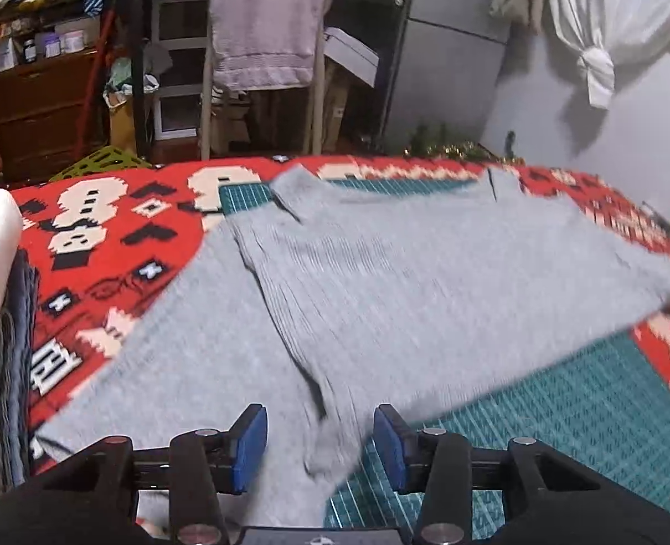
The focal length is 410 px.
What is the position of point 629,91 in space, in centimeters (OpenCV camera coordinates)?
(103.6, -67.2, 107.8)

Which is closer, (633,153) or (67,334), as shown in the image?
(67,334)

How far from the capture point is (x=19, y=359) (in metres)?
0.17

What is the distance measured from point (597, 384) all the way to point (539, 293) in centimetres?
8.8

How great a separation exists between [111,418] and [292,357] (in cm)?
10.1

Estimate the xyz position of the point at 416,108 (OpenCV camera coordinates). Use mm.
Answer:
(334, -682, 1589)

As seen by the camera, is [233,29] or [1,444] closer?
[1,444]

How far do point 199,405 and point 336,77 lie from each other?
1.57 m

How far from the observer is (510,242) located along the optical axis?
34.1 centimetres

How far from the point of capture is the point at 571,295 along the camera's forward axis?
30.7cm

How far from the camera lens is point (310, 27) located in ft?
3.13

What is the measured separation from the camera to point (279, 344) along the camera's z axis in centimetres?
22.3

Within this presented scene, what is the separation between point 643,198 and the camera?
3.703 feet

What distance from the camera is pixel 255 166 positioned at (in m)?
0.41

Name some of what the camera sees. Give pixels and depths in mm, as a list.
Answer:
- green cutting mat (572,431): 207 mm
- grey ribbed sweater (432,286): 280 mm
- red patterned tablecloth (112,242): 285 mm
- towel (266,32): 926 mm

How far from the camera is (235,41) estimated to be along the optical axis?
3.065 ft

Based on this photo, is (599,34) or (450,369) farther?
(599,34)

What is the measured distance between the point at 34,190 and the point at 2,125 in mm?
1376
